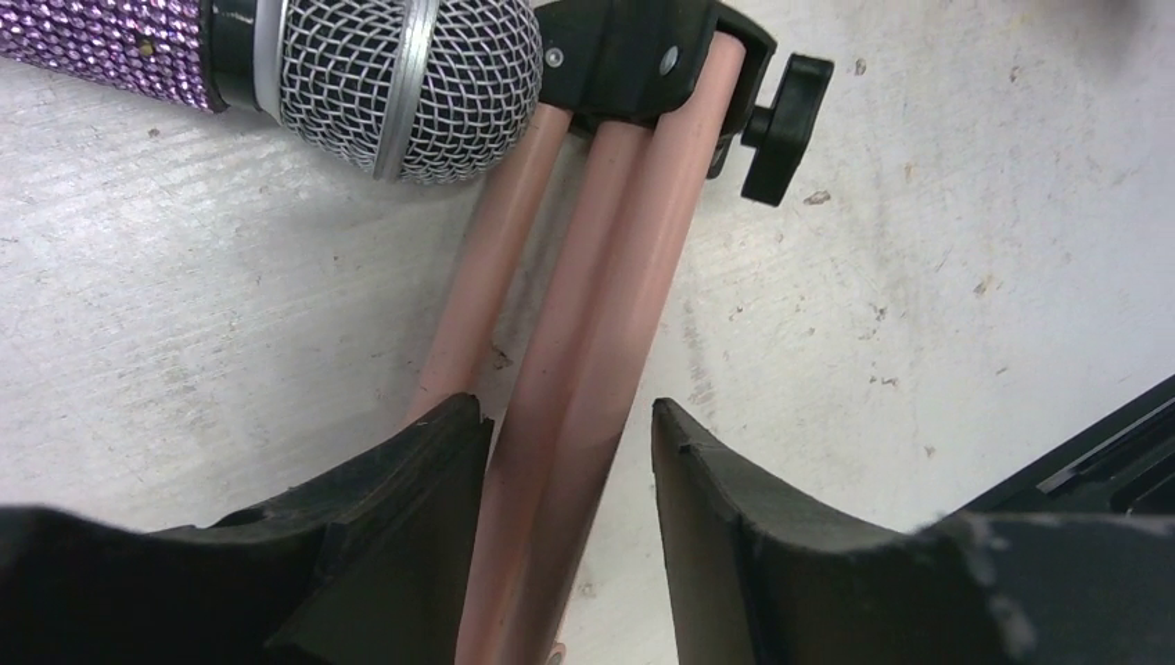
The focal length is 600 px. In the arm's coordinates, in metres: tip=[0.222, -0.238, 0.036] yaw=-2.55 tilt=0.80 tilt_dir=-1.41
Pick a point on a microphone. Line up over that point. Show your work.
Microphone: at (398, 79)
Spot straight below the gripper: (563, 407)
Offset right in the image: about -0.039 m
Offset up in the image: about 0.068 m
Image right, in the arm's axes = (cos(yaw), sin(yaw)) = (cos(-2.55), sin(-2.55)) = (-0.830, -0.558)
Image up, in the arm's axes = (-sin(yaw), cos(yaw)) = (0.558, -0.830)
Move = offset right * image right + offset up * image up = -0.039 * (-0.830, -0.558) + 0.068 * (0.558, -0.830) = (0.070, -0.035) m
New position = tip + move = (0.222, -0.238) + (0.070, -0.035) = (0.292, -0.273) m
Distance to move = sqrt(0.070^2 + (-0.035)^2) = 0.078 m
Lined up before the move (within 0.02 m)? 0.078 >= 0.02, so no
